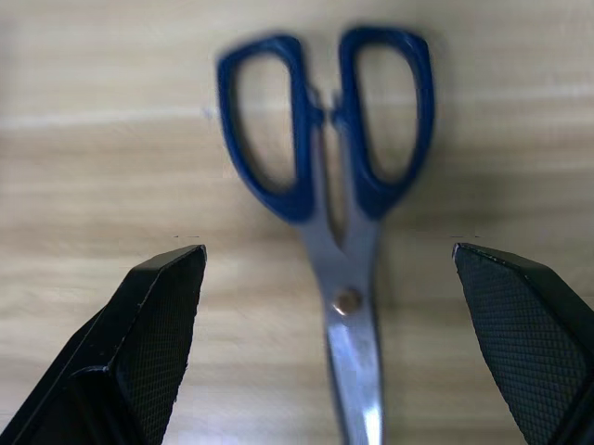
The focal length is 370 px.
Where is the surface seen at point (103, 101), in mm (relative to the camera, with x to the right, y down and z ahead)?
(-86, -55, 162)

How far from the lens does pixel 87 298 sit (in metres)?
0.149

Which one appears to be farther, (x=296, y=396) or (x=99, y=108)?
(x=99, y=108)

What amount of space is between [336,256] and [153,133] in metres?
0.094

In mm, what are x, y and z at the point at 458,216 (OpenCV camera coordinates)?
(63, -3, 143)

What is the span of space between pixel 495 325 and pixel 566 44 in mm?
141

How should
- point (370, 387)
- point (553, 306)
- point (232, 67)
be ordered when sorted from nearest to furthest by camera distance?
point (553, 306) → point (370, 387) → point (232, 67)

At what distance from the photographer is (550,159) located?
146mm

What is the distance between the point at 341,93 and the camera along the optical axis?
15.4 cm

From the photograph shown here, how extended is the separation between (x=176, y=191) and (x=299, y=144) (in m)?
0.055

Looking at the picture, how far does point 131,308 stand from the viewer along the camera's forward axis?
2.58 inches

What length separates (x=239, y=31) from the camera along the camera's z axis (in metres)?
0.163

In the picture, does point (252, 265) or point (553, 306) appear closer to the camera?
point (553, 306)

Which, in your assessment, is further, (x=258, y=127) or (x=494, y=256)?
(x=258, y=127)

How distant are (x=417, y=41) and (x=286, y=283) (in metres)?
0.112

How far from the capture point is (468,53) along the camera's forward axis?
15.5 cm

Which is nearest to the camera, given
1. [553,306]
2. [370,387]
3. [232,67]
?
[553,306]

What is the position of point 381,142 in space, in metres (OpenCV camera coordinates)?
(0.035, -0.034, 0.151)

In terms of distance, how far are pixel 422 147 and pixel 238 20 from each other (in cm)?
10.0

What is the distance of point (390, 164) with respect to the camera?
14.9cm

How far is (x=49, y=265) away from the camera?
15.1 cm

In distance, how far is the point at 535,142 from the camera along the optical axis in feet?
0.484
